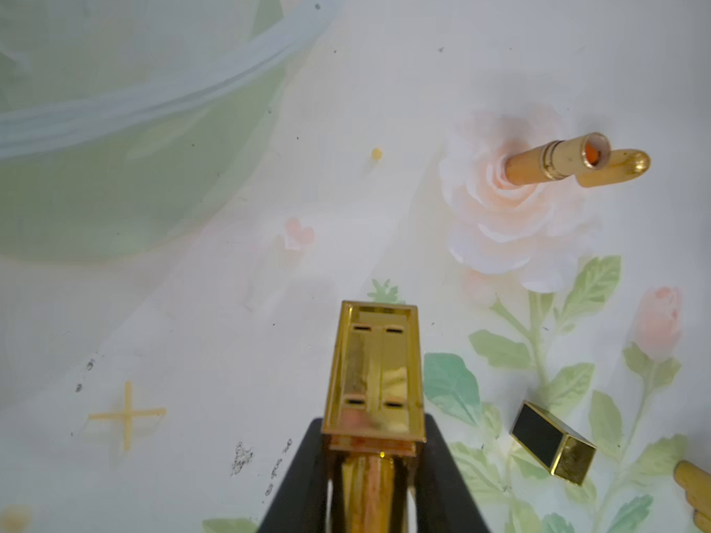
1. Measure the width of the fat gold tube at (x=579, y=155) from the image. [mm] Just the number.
18
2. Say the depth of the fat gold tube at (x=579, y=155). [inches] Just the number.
6.4
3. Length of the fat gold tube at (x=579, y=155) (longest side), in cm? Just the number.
5.9
